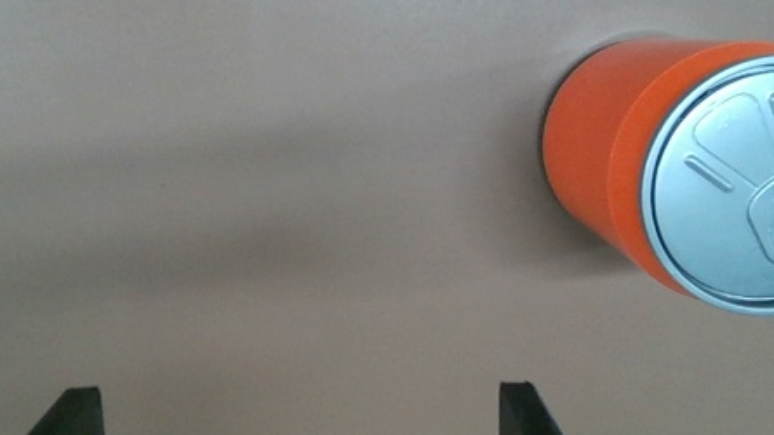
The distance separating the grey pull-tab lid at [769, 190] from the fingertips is 370 millimetres.
